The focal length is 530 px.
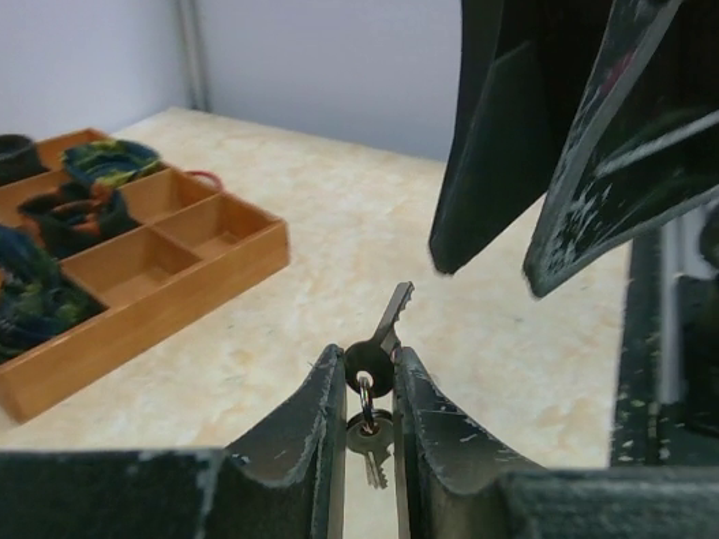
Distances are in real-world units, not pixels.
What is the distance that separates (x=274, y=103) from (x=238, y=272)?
0.465 meters

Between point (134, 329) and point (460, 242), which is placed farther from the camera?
point (134, 329)

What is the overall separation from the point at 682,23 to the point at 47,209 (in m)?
0.485

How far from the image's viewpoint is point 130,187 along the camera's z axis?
1.779 ft

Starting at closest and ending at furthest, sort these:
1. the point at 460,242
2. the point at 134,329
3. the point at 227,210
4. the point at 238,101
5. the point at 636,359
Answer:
1. the point at 460,242
2. the point at 134,329
3. the point at 636,359
4. the point at 227,210
5. the point at 238,101

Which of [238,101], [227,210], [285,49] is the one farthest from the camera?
[238,101]

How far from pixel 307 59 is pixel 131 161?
1.058ft

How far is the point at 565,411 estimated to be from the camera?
1.257 feet

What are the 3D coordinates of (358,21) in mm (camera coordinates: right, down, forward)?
(-2, -332, 725)

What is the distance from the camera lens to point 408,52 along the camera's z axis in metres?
0.716

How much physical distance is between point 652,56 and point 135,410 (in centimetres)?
36.6

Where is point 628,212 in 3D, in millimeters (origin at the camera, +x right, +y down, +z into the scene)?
(79, -17, 156)

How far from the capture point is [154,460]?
0.111 ft

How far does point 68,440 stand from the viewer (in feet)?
1.154

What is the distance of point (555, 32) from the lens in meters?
0.180

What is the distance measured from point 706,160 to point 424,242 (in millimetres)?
405

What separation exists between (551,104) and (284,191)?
484 millimetres

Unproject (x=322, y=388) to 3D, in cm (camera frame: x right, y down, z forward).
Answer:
(-0.8, 2.5, 10.9)

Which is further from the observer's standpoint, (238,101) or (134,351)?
(238,101)

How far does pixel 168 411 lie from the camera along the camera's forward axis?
1.225 ft

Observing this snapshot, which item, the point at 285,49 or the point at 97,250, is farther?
the point at 285,49

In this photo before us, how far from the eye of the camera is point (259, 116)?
2.881 ft

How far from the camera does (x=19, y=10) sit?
2.039ft
